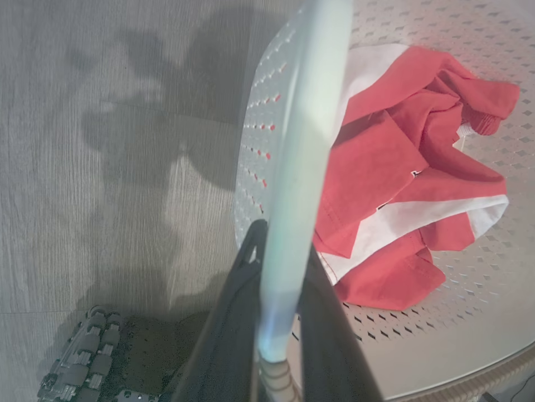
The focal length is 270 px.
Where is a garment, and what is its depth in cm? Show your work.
Location: (414, 199)
Opposite edges: (392, 308), (443, 53)
Apparent span = √((443 − 392)² + (308 − 53)²) = 260 px
True span ≈ 19.7 cm
Distance from the camera = focal length × true span / apparent span = 270 × 19.7 / 260 = 20.5 cm
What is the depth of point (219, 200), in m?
0.438
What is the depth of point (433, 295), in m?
0.237
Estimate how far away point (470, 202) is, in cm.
18.9
